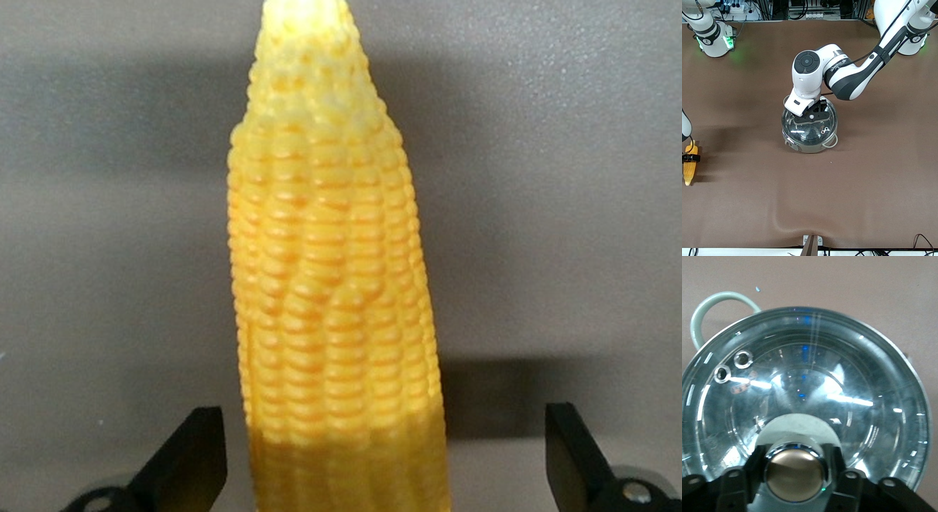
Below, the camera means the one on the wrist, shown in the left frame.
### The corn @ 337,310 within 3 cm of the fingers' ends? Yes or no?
no

